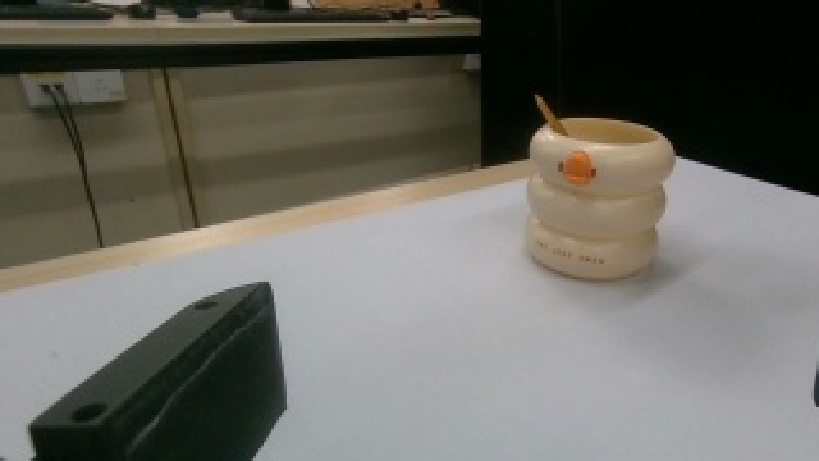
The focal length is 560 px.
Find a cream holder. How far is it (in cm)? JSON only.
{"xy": [597, 198], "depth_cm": 37.0}
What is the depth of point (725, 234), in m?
0.490
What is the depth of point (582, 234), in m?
0.384
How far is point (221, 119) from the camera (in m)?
1.406
